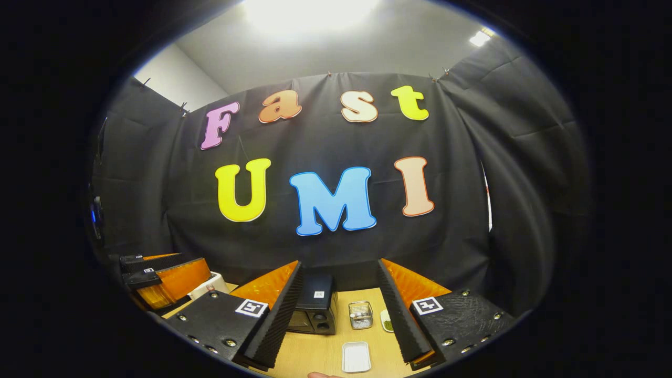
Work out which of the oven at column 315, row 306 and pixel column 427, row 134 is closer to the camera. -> the oven at column 315, row 306
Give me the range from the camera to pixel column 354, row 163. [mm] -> 737mm
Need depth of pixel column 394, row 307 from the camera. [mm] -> 74mm
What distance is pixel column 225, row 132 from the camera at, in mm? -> 739mm
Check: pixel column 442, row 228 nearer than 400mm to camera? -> no
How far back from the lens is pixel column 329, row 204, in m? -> 0.718m
